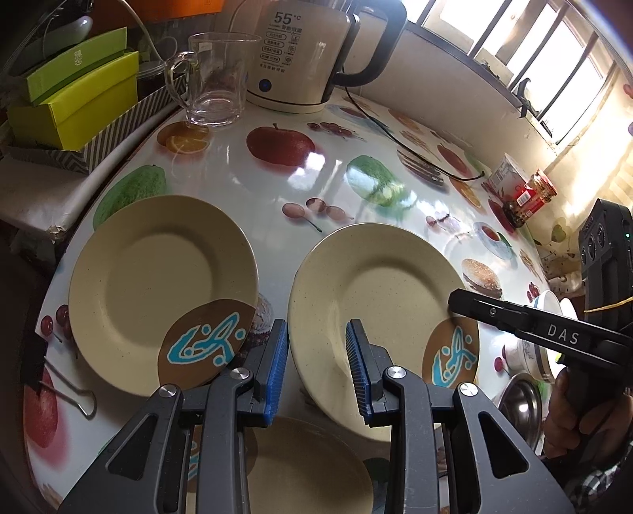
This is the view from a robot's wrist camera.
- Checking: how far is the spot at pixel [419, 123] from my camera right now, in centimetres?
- The spot at pixel [419, 123] sits about 46.1 centimetres away.
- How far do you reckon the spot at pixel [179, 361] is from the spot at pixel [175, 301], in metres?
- Best guess: 0.042 metres.
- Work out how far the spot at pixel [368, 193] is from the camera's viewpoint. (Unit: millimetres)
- The spot at pixel [368, 193] sits about 261 millimetres away.
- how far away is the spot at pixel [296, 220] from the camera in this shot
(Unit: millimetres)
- The depth is 213 millimetres.
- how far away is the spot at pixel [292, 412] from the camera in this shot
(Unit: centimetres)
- I'd estimate 13.9 centimetres.
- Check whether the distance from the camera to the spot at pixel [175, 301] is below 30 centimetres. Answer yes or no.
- yes
